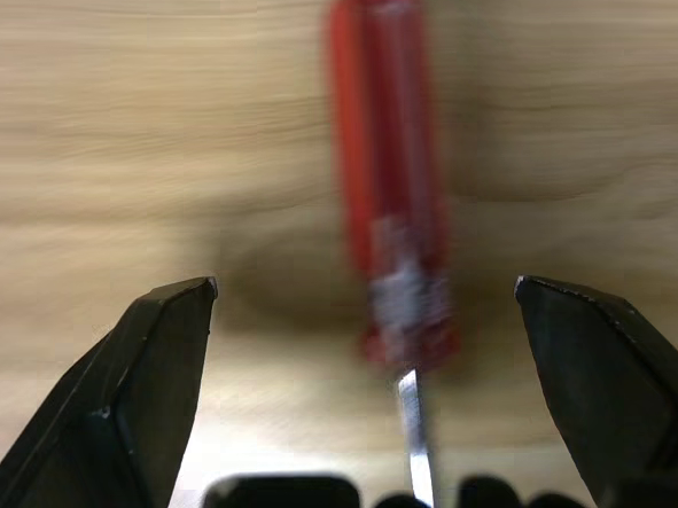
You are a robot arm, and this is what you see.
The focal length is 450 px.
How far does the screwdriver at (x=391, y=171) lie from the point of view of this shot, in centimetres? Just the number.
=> 9.6
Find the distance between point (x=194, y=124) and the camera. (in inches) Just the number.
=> 4.5
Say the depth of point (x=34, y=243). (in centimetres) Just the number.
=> 11.4
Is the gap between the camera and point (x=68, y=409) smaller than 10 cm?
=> yes
